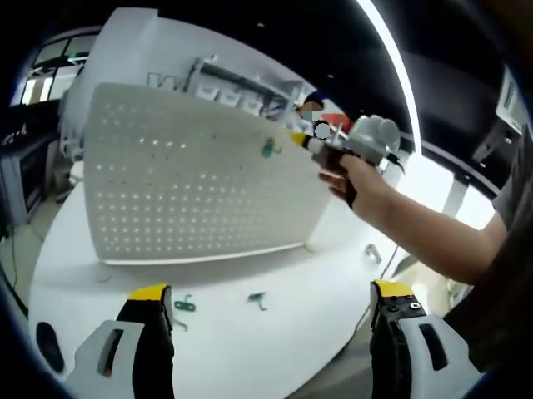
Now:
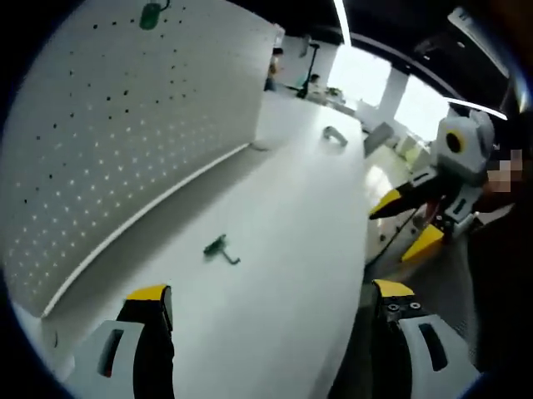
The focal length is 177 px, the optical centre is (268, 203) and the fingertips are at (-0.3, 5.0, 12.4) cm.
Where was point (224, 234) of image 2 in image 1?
[265, 292]
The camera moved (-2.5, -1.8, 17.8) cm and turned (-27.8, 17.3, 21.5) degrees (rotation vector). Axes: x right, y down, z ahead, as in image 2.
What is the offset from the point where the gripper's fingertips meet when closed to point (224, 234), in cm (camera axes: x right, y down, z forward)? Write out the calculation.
Same point in image 1: (265, 292)
Lens distortion: too large to triangulate
Depth ≈ 24.7 cm
Right of the camera ≈ -6.4 cm
Down from the camera ≈ 4.6 cm
From the fingertips = (right, down, depth) - fingertips = (-6.4, 4.6, 24.7) - (-0.3, 5.0, 12.4) = (-6.1, -0.4, 12.3) cm
If I closed now, would that point be between the fingertips? no
